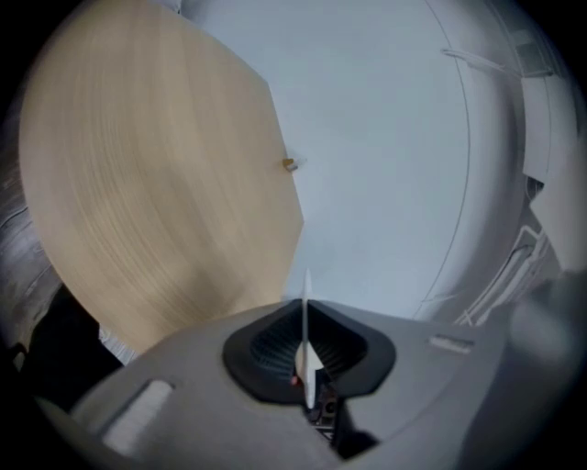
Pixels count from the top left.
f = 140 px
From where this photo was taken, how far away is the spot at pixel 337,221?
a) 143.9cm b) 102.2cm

b) 102.2cm

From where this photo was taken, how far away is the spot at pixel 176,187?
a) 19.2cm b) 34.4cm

a) 19.2cm

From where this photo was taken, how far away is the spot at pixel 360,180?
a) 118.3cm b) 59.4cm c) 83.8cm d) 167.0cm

c) 83.8cm

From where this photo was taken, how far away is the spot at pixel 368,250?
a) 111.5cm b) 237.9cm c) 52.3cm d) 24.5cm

a) 111.5cm

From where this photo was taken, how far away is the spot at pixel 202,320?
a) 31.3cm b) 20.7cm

b) 20.7cm

